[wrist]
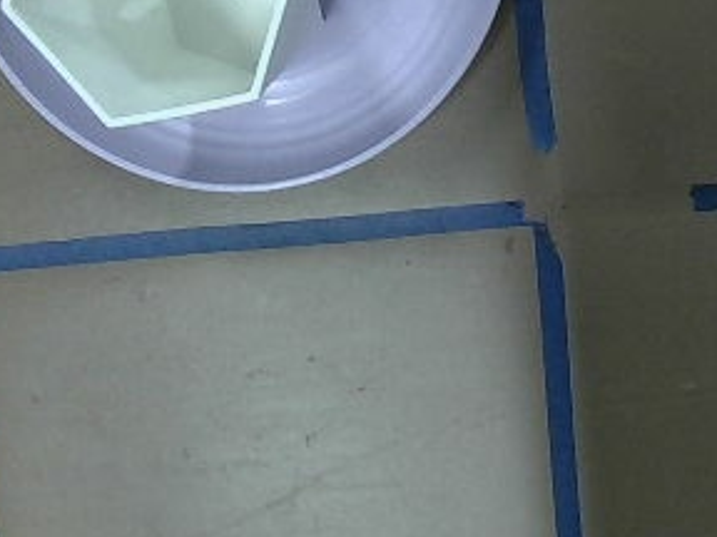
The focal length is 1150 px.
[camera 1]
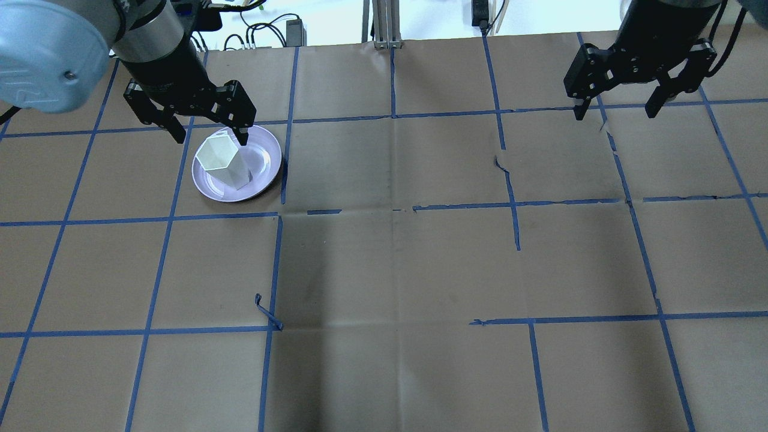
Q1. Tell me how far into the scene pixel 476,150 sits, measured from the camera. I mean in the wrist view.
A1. 0.438 m

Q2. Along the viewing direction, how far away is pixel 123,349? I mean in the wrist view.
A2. 0.472 m

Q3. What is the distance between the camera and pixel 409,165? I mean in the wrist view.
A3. 0.442 m

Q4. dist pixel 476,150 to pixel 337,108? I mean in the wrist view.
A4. 0.055 m

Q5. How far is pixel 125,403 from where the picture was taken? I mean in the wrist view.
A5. 0.476 m

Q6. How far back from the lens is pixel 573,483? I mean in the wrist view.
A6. 0.457 m

